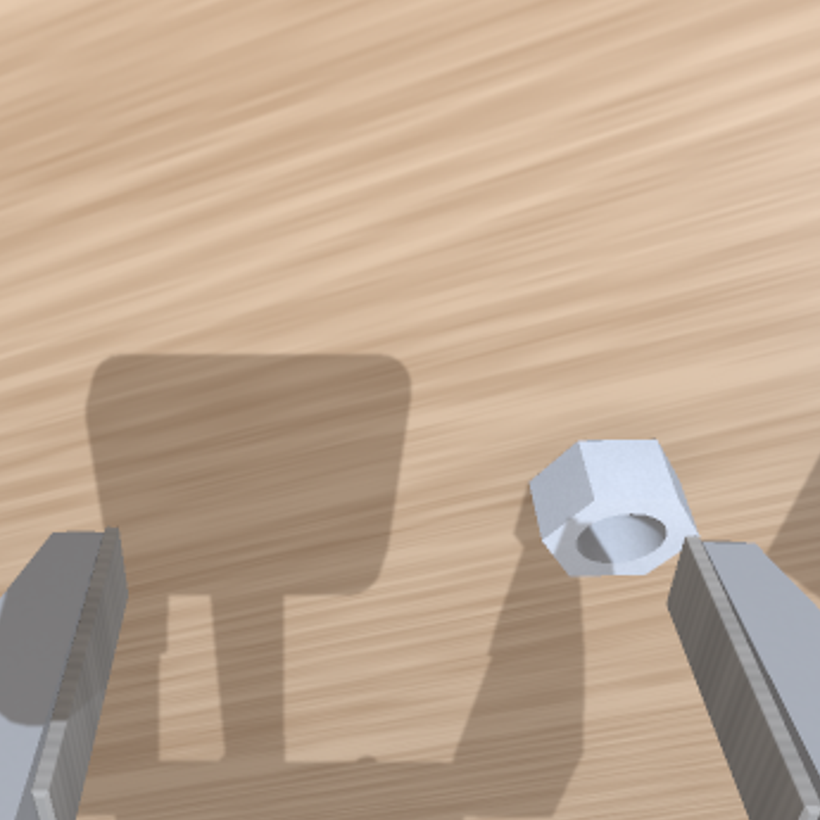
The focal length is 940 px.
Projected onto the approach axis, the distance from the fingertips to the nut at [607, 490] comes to 3.9cm.
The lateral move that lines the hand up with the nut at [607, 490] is 4.1cm right.
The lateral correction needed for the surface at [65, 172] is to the left.
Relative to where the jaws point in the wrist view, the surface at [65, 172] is 4.0cm up.
